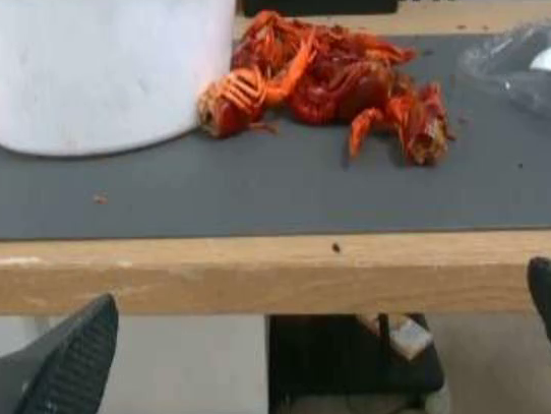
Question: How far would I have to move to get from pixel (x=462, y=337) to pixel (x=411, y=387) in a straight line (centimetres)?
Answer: The direct distance between pixel (x=462, y=337) and pixel (x=411, y=387) works out to 31 centimetres.

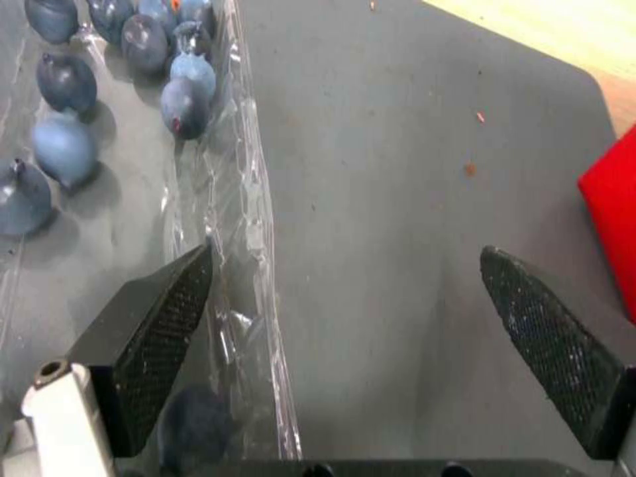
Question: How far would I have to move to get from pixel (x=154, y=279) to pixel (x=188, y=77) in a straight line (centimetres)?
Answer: The direct distance between pixel (x=154, y=279) and pixel (x=188, y=77) works out to 8 centimetres.

